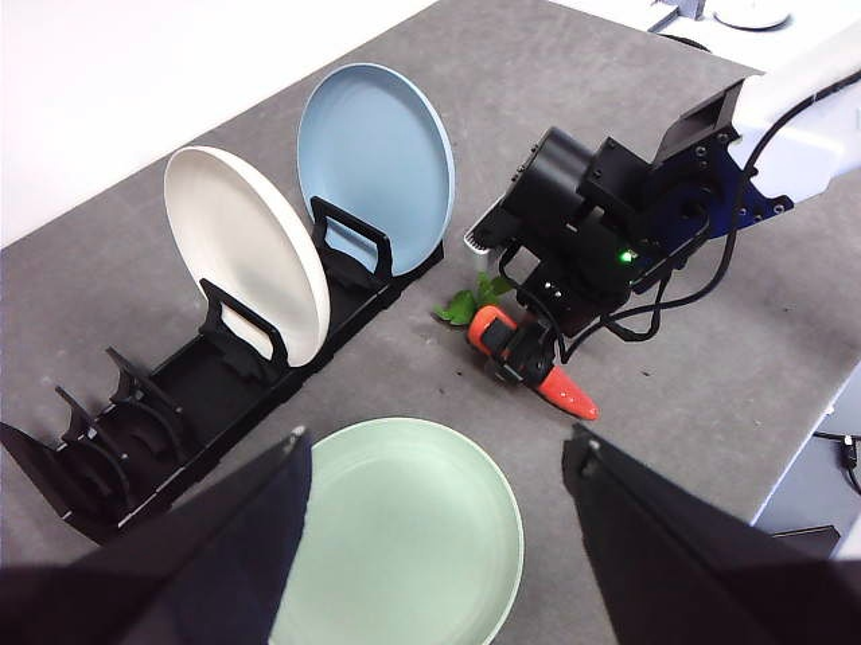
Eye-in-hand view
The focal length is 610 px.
<question>Which way is the green plate at (397, 531) from the gripper, left or right?</question>
<answer>left</answer>
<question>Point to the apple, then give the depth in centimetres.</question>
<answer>I'd need a view that shows the apple, and this one doesn't.</answer>
<question>Teleop check — nudging the hand 20 centimetres forward, would it still be short of the carrot at (568, 394)?</question>
<answer>yes</answer>
